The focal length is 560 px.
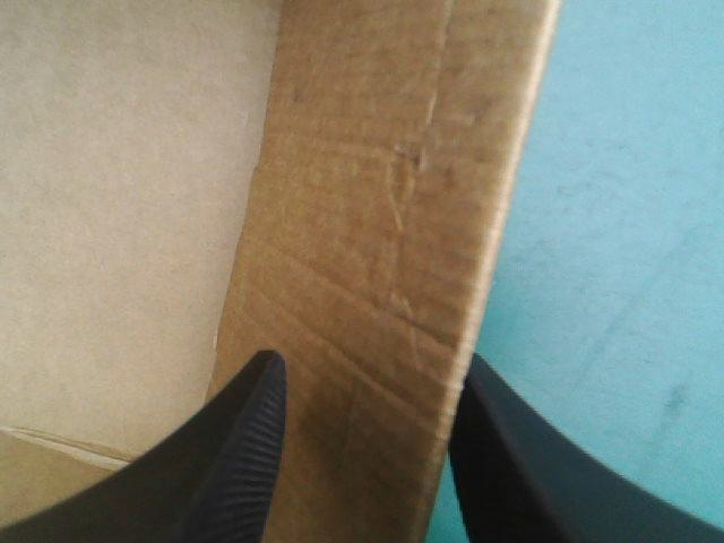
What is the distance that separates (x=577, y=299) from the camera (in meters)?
0.189

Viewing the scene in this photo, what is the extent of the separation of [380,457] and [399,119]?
68 millimetres

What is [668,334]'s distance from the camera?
0.187m

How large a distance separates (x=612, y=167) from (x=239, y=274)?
129mm

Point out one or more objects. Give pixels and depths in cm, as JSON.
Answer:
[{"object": "board", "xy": [373, 192], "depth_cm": 11.8}]

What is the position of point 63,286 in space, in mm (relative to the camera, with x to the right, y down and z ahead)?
(-107, 15, 203)

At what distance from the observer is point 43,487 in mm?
193

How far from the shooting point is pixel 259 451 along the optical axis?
3.84 inches

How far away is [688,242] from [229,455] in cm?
16.7

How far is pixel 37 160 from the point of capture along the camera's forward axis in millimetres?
200

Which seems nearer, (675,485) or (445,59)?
(445,59)

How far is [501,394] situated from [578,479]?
0.026 m

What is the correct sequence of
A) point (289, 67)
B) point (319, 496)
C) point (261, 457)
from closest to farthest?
point (261, 457)
point (319, 496)
point (289, 67)

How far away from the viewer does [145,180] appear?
19.8cm

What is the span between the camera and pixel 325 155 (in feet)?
0.462

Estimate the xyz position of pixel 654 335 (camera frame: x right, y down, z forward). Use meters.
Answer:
(0.098, 0.030, 0.188)

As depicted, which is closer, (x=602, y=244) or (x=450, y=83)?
(x=450, y=83)

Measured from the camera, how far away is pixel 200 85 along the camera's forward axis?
0.635 ft
